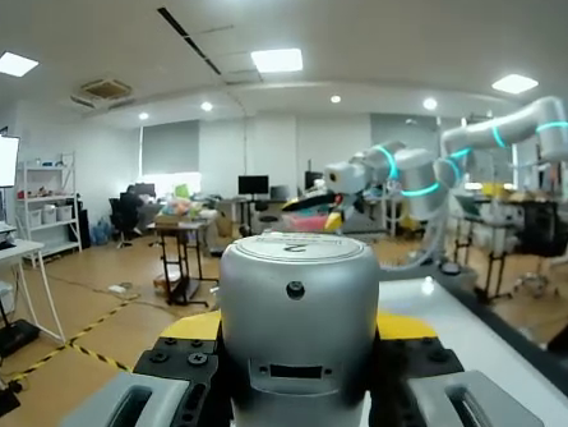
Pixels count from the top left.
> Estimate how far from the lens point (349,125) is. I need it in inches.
201.6 in
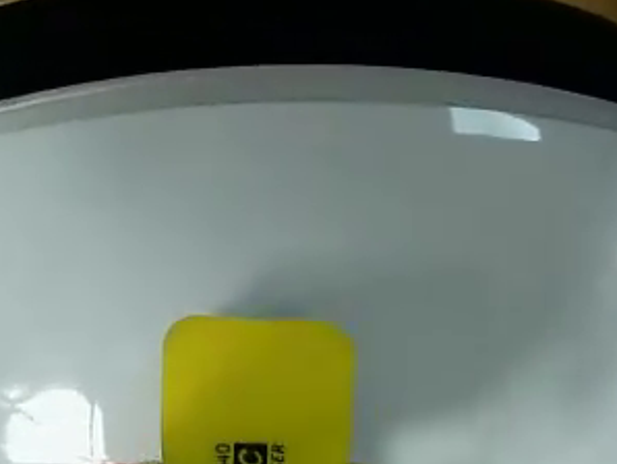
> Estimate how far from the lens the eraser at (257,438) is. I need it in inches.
3.6 in
